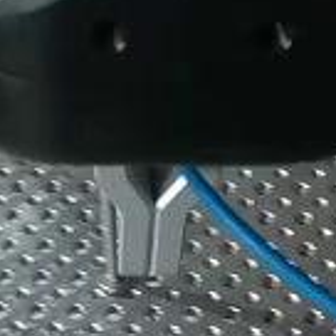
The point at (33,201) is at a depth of 42.6 centimetres.
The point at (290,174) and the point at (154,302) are 11.2 centimetres apart.
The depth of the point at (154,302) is 38.6 centimetres.
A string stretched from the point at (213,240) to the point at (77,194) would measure 8.2 centimetres.
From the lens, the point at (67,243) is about 40.7 centimetres away.
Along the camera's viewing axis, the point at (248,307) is 38.5 centimetres out.
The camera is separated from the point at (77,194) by 42.7 centimetres.
